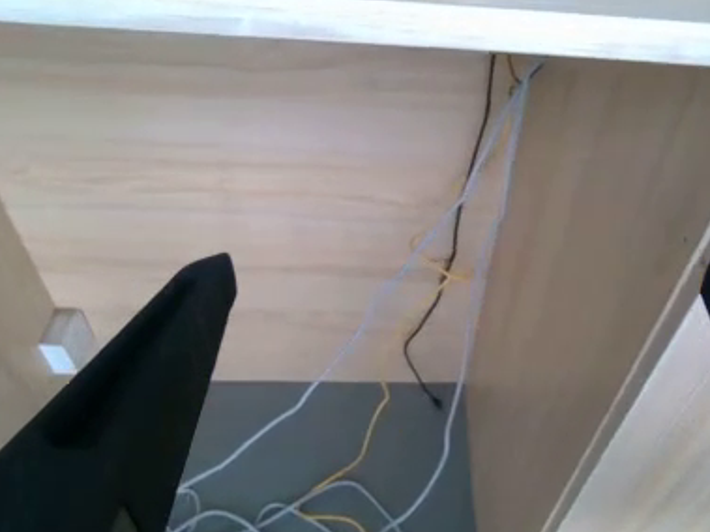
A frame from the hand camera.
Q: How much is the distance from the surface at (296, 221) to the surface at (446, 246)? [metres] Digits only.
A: 0.236
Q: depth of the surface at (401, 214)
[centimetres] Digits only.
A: 94.2
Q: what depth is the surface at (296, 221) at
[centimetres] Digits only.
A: 97.0
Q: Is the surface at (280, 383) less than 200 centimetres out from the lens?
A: Yes
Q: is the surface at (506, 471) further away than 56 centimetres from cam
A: Yes
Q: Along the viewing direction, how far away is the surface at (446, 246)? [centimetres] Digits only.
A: 97.5
